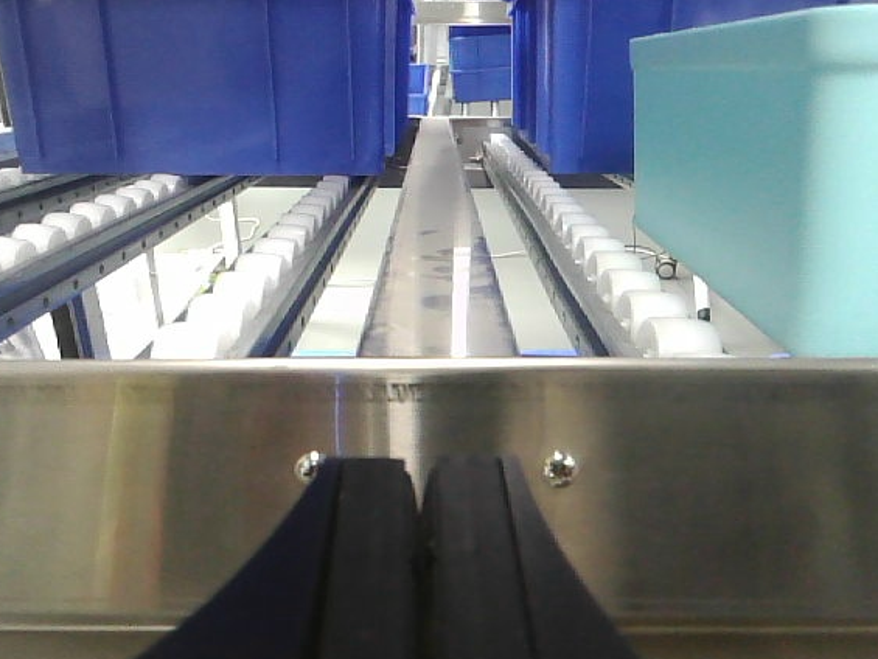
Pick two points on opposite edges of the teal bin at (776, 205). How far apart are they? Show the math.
Physical span ≈ 10.4 cm
Edge pixels: (776, 16), (776, 342)
Span in pixels = 342 - 16 = 326 px
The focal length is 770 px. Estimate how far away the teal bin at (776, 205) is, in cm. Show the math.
Distance = focal length * physical span / span in pixels = 770 * 10.4 / 326 = 24.6 cm
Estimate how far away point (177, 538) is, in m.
0.196
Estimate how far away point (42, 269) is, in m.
0.438
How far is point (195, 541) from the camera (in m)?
0.196
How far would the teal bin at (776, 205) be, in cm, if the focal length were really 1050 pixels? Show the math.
Distance = focal length * physical span / span in pixels = 1050 * 10.4 / 326 = 33.5 cm
